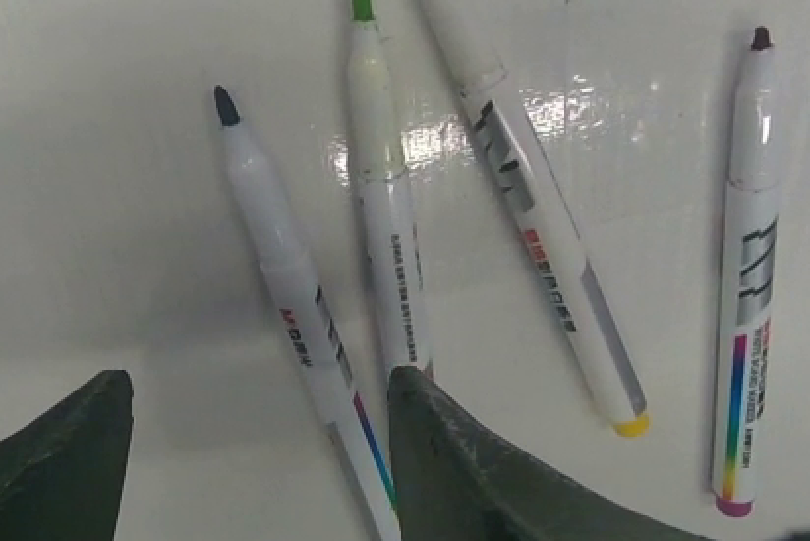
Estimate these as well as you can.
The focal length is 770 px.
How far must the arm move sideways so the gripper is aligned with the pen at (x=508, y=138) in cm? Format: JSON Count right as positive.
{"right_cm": 4.7}
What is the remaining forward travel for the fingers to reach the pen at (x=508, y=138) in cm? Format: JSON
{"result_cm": 3.1}
